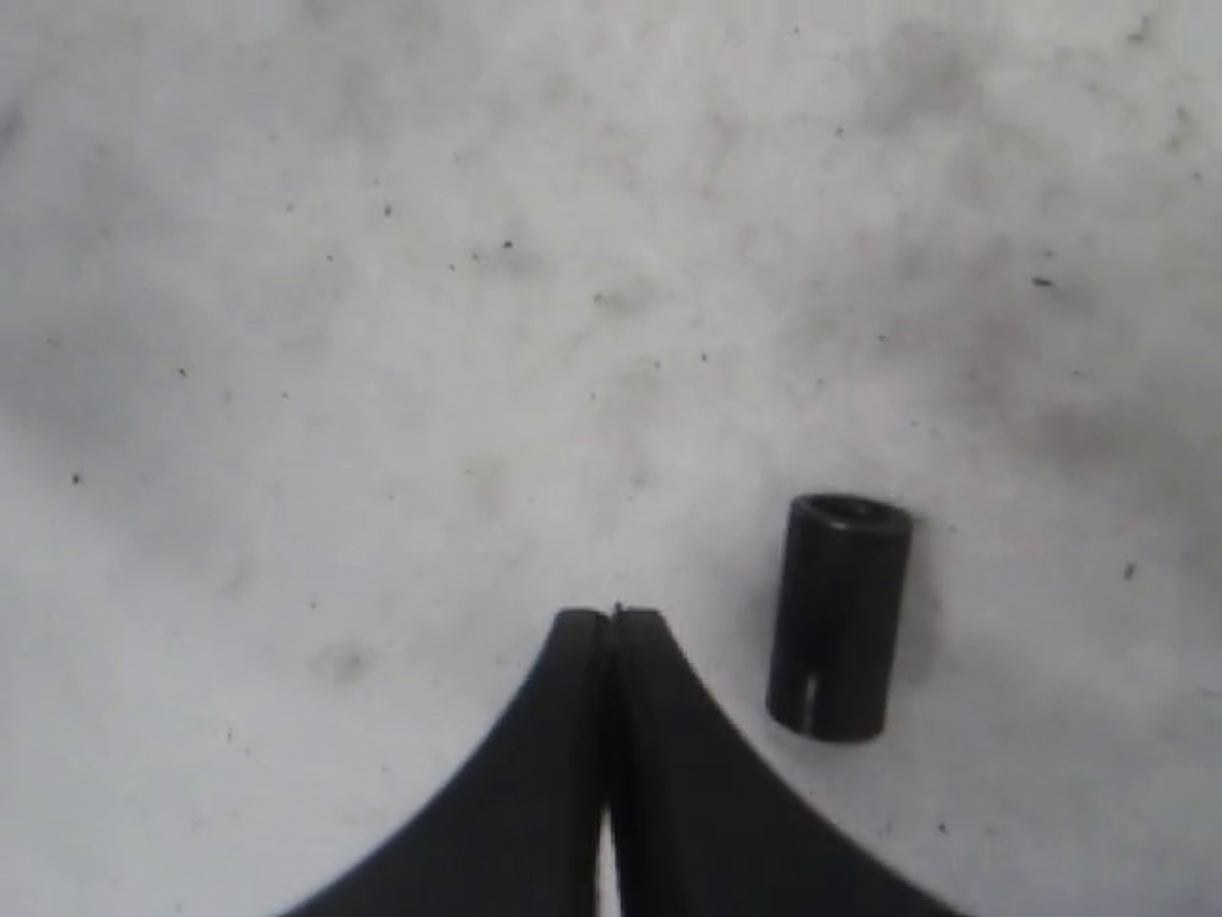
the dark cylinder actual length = 0.037 metres
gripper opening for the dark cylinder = 0.017 metres
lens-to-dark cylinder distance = 0.134 metres
